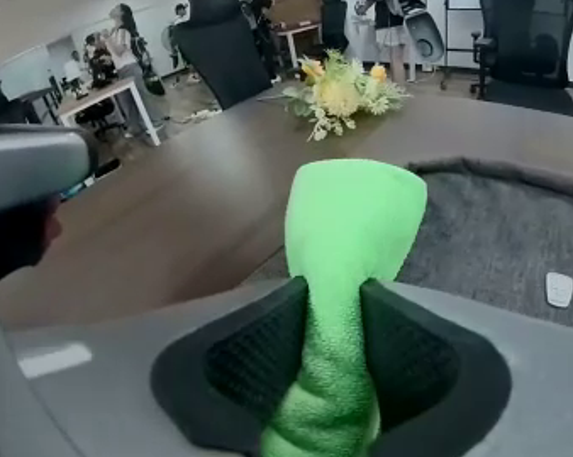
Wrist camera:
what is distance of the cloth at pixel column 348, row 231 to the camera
0.104 metres

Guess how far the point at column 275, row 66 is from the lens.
3.560 metres

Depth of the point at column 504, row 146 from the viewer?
0.245 metres

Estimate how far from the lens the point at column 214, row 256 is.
0.257 metres

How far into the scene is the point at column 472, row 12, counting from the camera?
1.477 metres

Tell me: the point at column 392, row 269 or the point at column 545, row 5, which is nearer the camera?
the point at column 392, row 269

